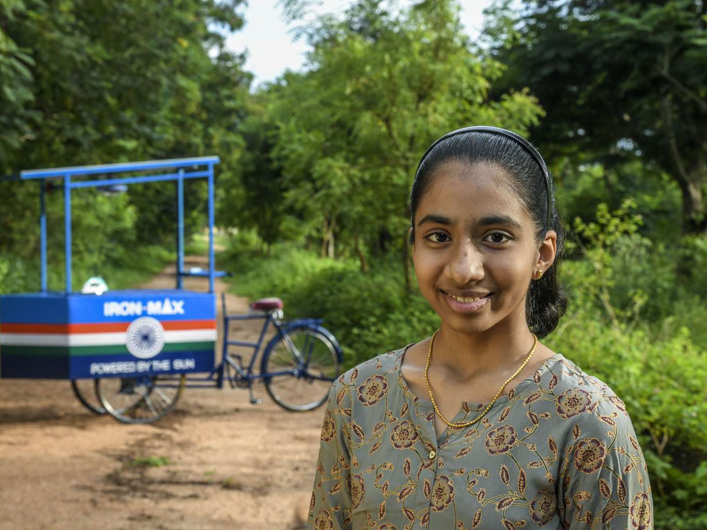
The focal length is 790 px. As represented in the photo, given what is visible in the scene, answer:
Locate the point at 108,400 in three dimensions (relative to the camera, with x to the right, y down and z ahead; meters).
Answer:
(-2.36, 1.31, 7.59)

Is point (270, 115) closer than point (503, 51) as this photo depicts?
No

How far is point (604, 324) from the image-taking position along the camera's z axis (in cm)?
830

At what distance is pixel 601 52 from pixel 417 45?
3680 millimetres

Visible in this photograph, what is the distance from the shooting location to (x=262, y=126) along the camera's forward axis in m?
25.1

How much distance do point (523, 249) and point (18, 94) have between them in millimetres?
8918

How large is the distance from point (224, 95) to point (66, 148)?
338 inches

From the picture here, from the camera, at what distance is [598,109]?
46.5ft

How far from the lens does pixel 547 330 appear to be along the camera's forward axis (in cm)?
162

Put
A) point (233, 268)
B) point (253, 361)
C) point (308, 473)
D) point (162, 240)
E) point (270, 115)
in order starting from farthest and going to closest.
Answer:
1. point (162, 240)
2. point (233, 268)
3. point (270, 115)
4. point (253, 361)
5. point (308, 473)

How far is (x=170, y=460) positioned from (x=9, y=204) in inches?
487

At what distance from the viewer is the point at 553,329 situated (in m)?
1.65

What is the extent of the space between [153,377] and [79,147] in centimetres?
618

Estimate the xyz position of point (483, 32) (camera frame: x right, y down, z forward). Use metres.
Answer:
(1.78, -3.18, 10.84)

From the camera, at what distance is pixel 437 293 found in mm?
1412

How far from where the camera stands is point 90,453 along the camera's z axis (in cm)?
630

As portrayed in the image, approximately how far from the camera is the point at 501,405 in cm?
138

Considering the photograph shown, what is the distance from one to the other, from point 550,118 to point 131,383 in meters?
9.81

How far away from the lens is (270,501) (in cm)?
532

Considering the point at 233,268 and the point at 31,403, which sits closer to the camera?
the point at 31,403

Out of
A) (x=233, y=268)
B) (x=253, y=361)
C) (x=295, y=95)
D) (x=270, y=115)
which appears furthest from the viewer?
(x=233, y=268)

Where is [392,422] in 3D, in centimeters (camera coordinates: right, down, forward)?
(7, 29, 147)

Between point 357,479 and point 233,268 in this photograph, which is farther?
point 233,268
